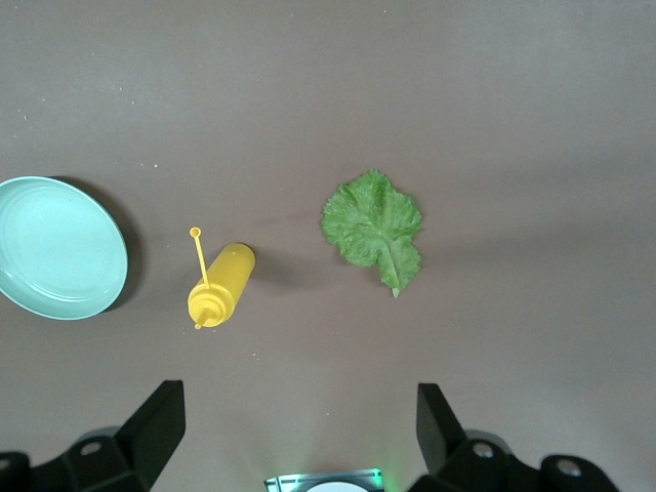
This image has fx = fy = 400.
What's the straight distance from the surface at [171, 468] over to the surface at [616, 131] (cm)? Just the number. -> 82.3
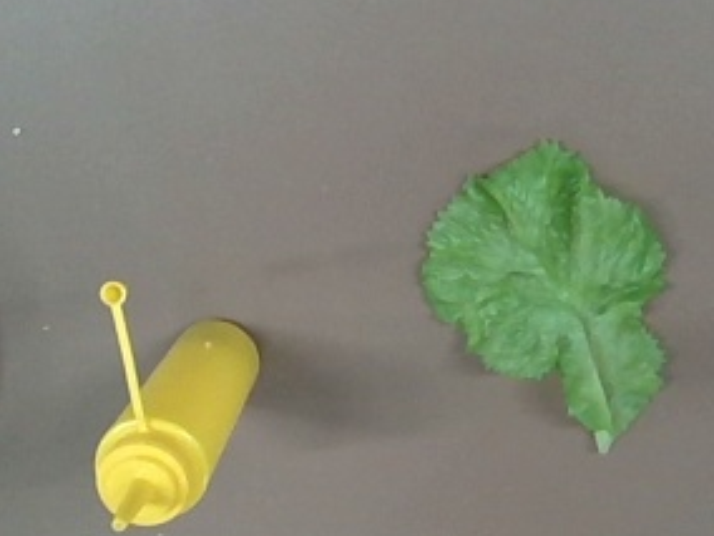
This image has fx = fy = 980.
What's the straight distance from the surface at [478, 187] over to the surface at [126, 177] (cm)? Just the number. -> 18.3
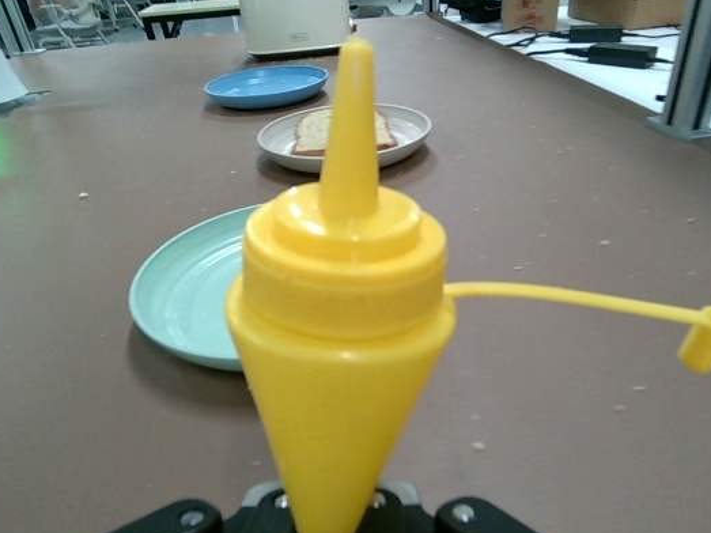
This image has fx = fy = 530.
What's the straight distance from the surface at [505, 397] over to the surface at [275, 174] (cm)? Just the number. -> 38.0
